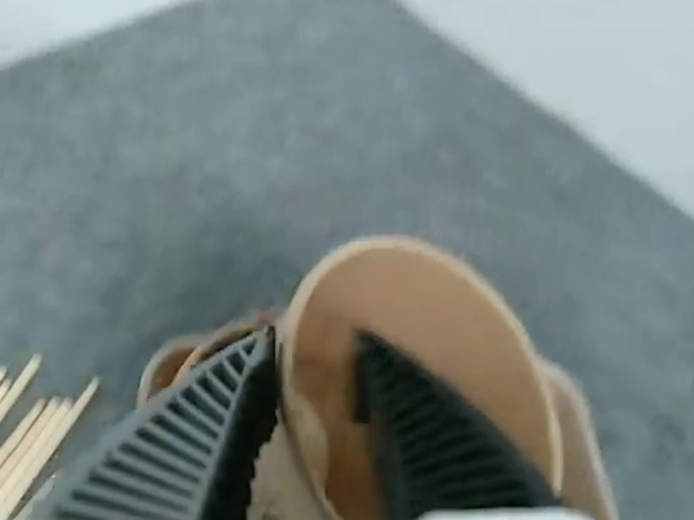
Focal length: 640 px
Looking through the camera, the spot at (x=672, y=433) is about 44.6 cm away.
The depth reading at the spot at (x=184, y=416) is 10.2 cm.
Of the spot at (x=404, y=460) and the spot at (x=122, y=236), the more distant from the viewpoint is the spot at (x=122, y=236).
